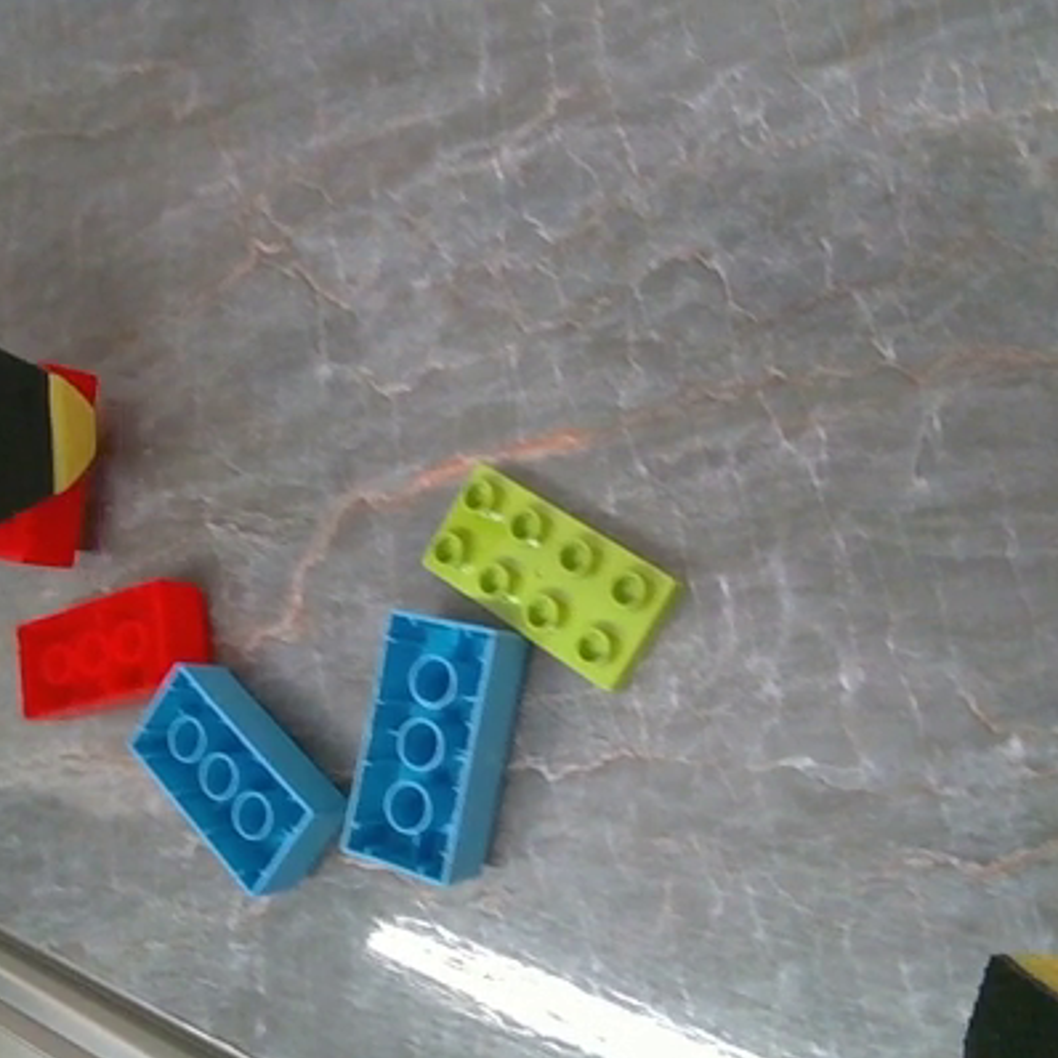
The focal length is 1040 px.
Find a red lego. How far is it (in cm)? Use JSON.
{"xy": [102, 652], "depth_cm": 32.1}
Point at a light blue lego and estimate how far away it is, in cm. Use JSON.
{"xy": [437, 737], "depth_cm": 25.8}
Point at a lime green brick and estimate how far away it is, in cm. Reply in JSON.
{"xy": [575, 591], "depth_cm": 25.7}
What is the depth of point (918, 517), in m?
0.228
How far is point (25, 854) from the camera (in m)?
0.359
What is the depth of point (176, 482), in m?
0.339
